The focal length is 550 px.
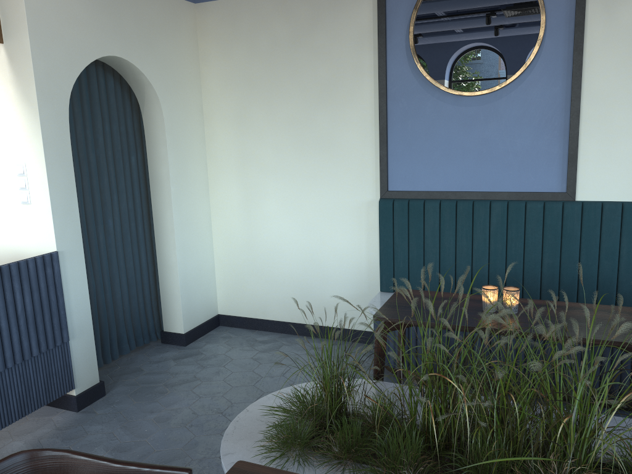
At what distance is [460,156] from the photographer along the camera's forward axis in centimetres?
376

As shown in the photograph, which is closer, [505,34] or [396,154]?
[505,34]

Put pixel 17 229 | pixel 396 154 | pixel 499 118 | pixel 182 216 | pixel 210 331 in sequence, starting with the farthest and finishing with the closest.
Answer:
pixel 210 331 > pixel 182 216 > pixel 396 154 > pixel 499 118 > pixel 17 229

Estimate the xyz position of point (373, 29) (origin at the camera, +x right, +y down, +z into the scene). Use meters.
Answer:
(0.40, -1.45, 3.83)

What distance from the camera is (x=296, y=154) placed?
13.9ft

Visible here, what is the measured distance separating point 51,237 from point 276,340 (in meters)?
1.92

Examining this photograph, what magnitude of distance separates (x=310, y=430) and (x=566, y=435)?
0.88m

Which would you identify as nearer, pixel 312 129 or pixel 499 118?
pixel 499 118

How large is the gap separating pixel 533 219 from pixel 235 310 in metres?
2.54

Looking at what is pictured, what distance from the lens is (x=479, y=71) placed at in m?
3.60

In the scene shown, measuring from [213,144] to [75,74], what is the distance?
1385 mm

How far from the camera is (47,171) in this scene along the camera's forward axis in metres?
3.14

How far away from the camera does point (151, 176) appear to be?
421 centimetres

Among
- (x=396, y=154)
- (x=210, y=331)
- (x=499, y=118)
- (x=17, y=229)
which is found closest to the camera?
(x=17, y=229)

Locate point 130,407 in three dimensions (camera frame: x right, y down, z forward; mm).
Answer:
(-1160, 1067, 3423)

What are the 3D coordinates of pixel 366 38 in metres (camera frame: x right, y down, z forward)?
(0.35, -1.40, 3.86)

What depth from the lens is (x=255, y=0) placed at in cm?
414

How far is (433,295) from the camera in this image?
2.96m

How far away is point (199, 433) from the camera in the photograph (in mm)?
3096

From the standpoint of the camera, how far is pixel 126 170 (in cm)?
413

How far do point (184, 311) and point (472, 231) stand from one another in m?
2.31

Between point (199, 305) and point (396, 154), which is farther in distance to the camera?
point (199, 305)

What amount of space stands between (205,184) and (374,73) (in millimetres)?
1669
